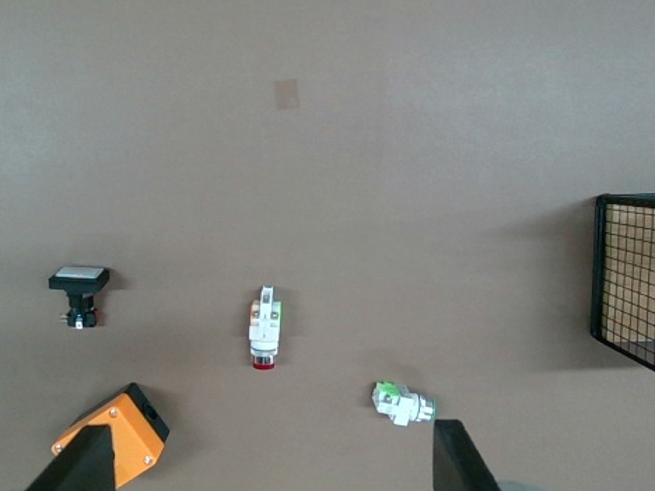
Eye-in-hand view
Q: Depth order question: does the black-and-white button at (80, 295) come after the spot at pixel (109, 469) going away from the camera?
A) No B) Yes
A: B)
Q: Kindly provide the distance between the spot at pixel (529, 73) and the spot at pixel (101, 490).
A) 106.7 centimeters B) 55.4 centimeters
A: B)
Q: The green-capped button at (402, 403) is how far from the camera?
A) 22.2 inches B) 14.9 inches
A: A)
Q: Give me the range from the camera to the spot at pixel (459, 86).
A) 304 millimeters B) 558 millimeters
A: B)
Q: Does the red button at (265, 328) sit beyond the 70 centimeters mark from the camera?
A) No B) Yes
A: A)
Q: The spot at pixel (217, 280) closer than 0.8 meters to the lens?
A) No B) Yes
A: B)
